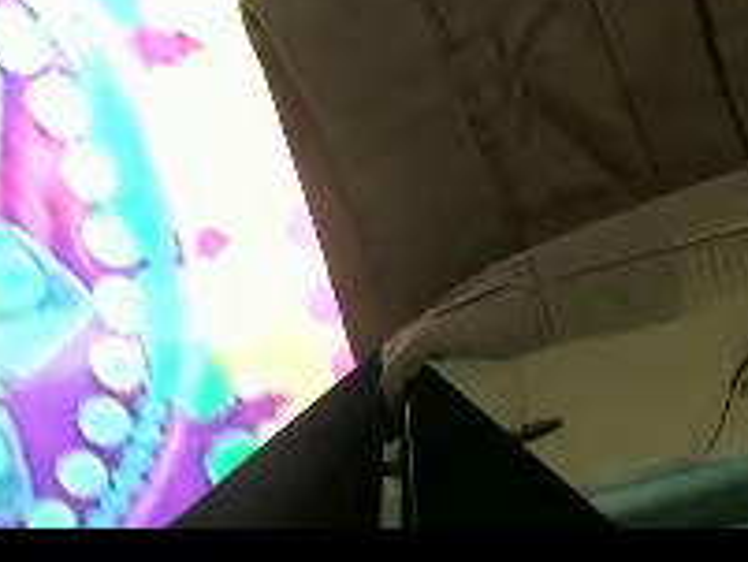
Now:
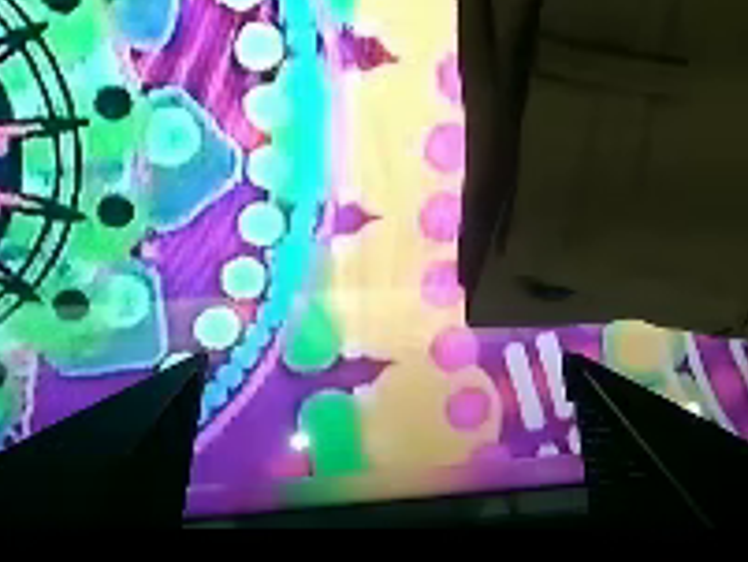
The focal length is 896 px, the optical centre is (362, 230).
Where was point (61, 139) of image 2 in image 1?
out of view
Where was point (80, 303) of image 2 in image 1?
out of view
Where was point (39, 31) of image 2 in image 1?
out of view
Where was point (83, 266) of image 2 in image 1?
out of view
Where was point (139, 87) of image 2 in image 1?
out of view
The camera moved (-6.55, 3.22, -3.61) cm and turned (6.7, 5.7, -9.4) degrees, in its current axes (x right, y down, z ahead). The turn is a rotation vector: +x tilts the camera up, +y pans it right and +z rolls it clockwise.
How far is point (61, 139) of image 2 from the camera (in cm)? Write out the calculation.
Match in image 1: out of view, so can't triangulate
Depth ≈ 27.5 cm
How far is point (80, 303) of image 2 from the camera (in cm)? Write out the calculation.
Match in image 1: out of view, so can't triangulate
Depth ≈ 29.1 cm
